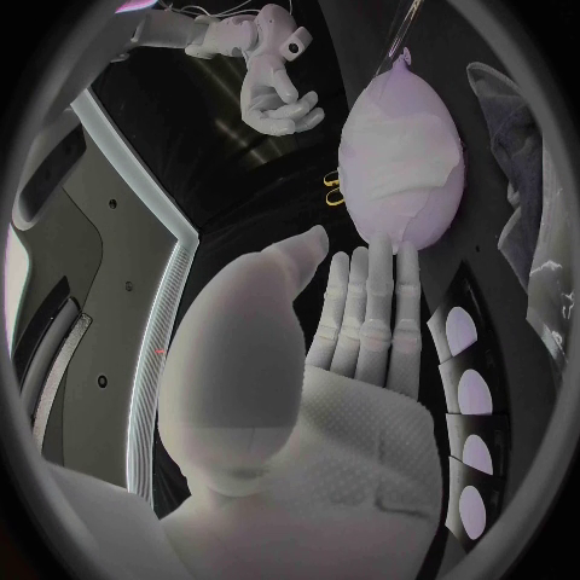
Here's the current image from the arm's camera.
i need the depth for pixel 375,144
I need it in millimeters.
Answer:
115 mm
Tell me the distance between the camera and pixel 288,168. I need it in millimeters.
Answer:
1132 mm
Find the sheet face mask and give the pixel.
Answer:
390,163
